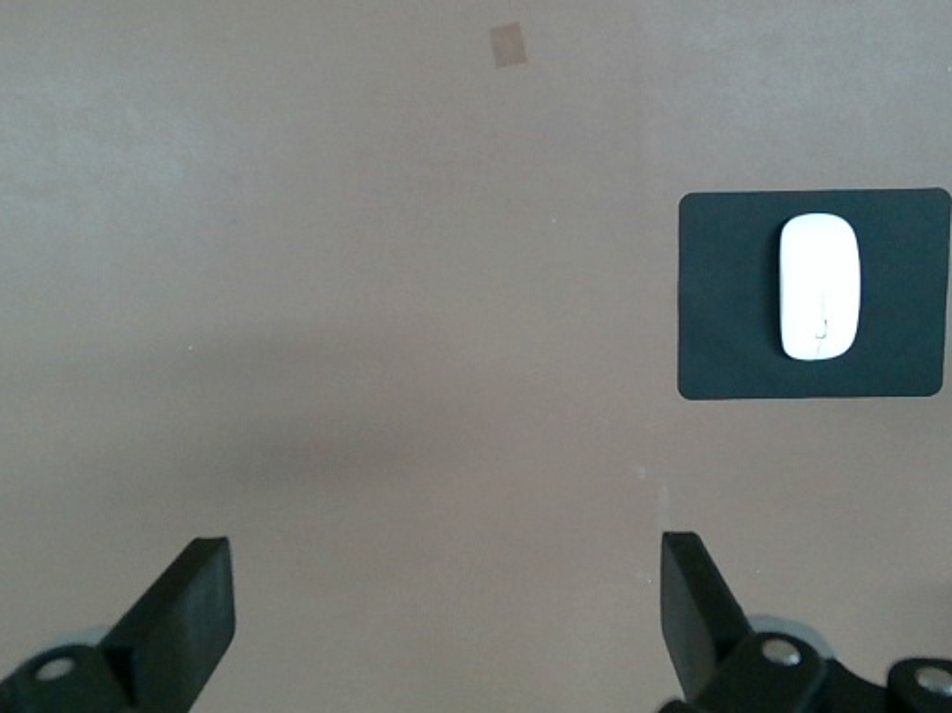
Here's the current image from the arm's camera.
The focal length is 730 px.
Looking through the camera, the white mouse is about 53.9 cm away.
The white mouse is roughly 5.8 cm across.
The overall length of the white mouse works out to 10.9 cm.
